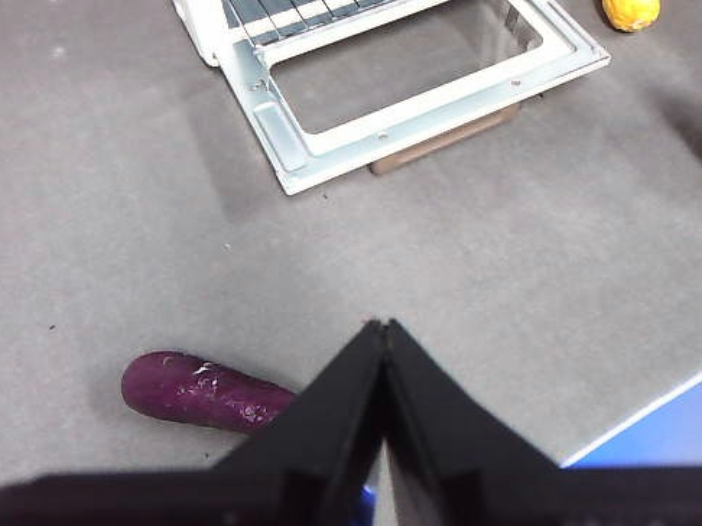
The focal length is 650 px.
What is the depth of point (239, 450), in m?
0.08
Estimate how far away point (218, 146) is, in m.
0.55
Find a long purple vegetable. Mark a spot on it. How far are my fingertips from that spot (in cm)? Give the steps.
Where the fingertips would meet: at (387, 366), depth ≈ 12.3 cm
Long purple vegetable: at (197, 390), depth ≈ 40.4 cm
Ahead = object depth - fingertip depth = 40.4 - 12.3 = 28.1 cm
Right of the fingertips ≈ -11.4 cm
Down from the fingertips ≈ 8.2 cm
Total distance = √(ahead² + right² + down²) = √(28.1² + (-11.4)² + 8.2²) = 31.4 cm
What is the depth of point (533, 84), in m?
0.53
